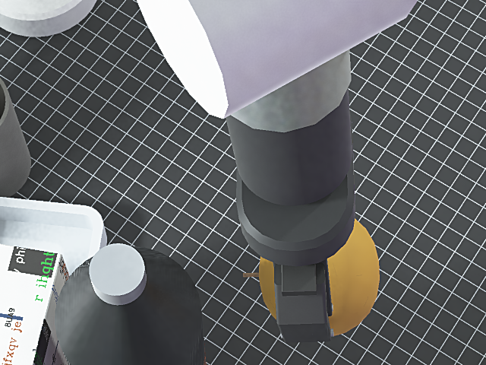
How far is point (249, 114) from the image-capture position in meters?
0.55

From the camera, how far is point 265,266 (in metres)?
0.74

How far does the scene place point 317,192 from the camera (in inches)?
24.10

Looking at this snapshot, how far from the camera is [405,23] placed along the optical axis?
1.10 meters

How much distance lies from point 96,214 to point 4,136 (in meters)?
0.10

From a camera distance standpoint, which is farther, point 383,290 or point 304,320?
point 383,290

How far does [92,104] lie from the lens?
1065 mm

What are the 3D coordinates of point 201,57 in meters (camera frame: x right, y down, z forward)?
(-0.016, -0.048, 0.482)

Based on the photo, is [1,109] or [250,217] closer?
[250,217]

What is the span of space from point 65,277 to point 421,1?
44.6cm

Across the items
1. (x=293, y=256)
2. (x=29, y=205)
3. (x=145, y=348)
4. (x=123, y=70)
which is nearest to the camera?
(x=293, y=256)

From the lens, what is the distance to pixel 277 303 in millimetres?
640

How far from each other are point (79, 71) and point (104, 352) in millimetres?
419

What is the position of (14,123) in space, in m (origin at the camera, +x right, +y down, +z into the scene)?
(-0.177, -0.045, 0.962)

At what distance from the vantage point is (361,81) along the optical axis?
3.527 ft

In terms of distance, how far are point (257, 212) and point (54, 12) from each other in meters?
0.50

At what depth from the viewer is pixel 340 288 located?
2.372 feet
